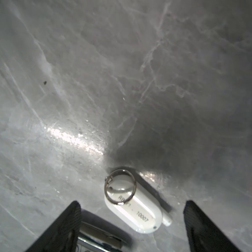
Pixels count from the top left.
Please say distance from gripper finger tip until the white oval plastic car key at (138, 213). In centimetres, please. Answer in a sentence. The gap between the jaw tips and the white oval plastic car key at (138, 213) is about 2.8 cm.
